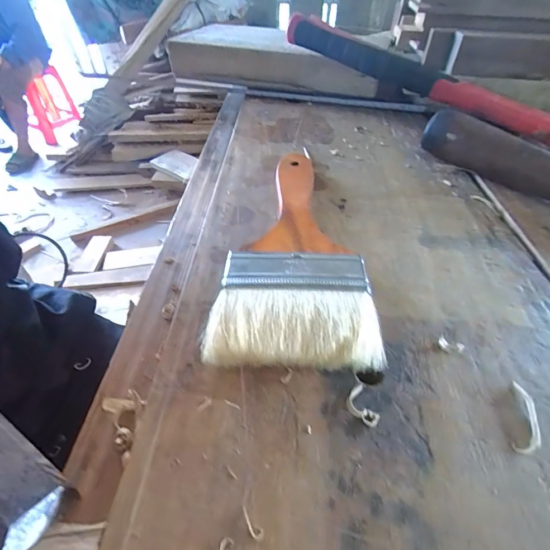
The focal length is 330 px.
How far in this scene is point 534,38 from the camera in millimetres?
331

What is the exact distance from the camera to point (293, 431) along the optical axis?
0.125 meters

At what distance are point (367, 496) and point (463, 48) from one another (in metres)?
0.402

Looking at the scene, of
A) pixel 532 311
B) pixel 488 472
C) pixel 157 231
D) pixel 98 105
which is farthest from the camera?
pixel 98 105

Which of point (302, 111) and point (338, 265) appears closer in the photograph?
point (338, 265)

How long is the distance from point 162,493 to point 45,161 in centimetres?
268.5

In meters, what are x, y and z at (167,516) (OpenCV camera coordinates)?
(-0.035, 0.079, 0.106)

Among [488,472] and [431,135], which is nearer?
[488,472]

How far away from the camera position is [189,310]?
16.5cm

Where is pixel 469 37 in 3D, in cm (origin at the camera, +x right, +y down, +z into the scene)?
(19.3, -23.6, 32.4)

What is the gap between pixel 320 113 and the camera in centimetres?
35.3

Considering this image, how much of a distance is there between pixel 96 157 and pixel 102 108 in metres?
0.315

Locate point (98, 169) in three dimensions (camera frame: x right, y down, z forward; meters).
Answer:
(-1.107, -0.663, 2.035)

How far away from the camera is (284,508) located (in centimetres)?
10.8

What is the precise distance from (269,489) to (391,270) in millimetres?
126

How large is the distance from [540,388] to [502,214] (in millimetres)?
140

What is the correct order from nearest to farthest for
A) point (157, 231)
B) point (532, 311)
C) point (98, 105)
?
point (532, 311) → point (157, 231) → point (98, 105)

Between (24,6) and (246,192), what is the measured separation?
9.099 feet

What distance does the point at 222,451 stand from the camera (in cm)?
12.0

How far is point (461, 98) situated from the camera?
11.79 inches

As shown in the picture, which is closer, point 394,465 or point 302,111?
point 394,465

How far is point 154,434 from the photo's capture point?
0.125m

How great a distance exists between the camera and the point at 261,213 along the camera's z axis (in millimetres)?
222
